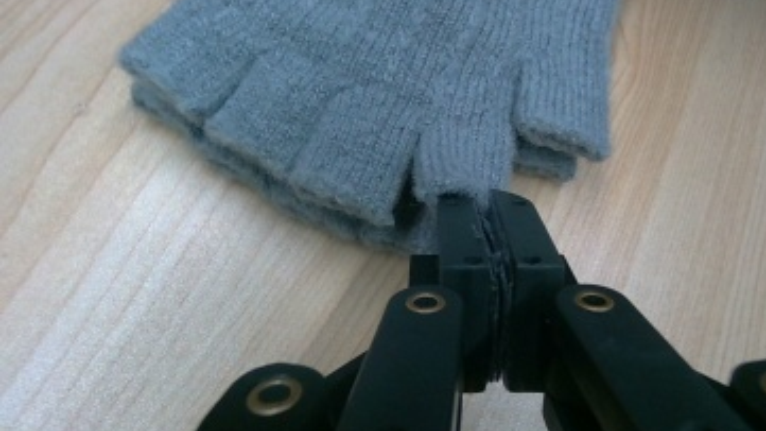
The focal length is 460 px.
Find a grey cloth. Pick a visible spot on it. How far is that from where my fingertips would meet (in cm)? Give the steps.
Where the fingertips would meet: pixel (470, 220), depth ≈ 10.8 cm
Grey cloth: pixel (344, 90), depth ≈ 11.1 cm
Forward = object depth - fingertip depth = 11.1 - 10.8 = 0.3 cm
Right of the fingertips ≈ -3.0 cm
Down from the fingertips ≈ -3.2 cm
Distance = √(forward² + right² + down²) = √(0.3² + (-3.0)² + (-3.2)²) = 4.4 cm
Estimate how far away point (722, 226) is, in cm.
14.6
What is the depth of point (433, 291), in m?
0.078
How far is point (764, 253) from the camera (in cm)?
14.5
